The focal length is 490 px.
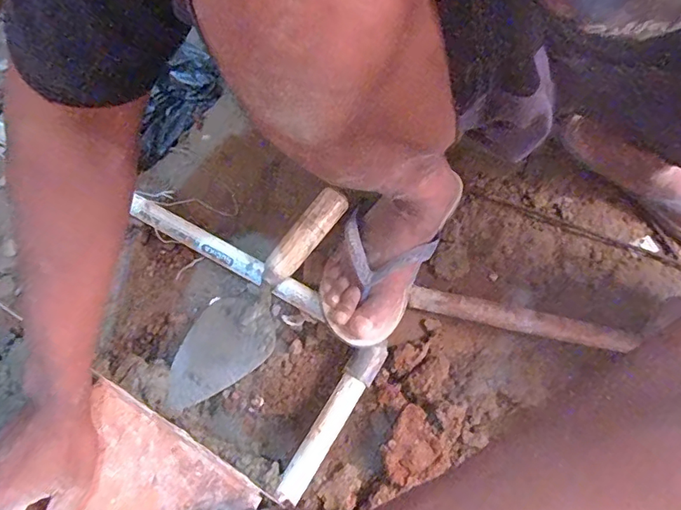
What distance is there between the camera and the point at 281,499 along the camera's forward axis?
18.19 inches

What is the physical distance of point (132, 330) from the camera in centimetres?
57.8

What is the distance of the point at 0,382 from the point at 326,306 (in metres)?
0.347

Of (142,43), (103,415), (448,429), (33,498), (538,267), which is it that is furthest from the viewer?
(538,267)

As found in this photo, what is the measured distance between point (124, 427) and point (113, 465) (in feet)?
0.109

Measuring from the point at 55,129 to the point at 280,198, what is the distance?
1.142ft

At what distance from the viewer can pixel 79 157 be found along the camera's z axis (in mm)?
321

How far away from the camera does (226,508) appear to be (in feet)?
1.352

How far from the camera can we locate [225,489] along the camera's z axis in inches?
16.60

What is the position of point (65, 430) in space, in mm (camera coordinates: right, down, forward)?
(-218, 139, 383)

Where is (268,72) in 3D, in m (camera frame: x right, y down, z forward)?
(-0.027, -0.069, 0.188)

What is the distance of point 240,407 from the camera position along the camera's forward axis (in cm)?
53.3

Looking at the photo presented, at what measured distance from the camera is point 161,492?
0.417 metres

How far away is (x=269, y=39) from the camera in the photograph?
0.579 feet

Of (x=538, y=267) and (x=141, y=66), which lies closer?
(x=141, y=66)

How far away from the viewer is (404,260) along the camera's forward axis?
1.697 feet

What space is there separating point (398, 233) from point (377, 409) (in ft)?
0.611

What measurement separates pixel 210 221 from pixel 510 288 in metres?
0.369

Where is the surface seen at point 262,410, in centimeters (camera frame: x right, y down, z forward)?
(-8.5, 17.0, 53.3)

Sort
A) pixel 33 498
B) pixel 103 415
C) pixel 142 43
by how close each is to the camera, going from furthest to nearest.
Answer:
pixel 103 415 > pixel 33 498 > pixel 142 43

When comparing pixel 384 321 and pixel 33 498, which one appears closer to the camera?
pixel 33 498

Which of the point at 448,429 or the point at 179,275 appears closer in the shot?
the point at 448,429
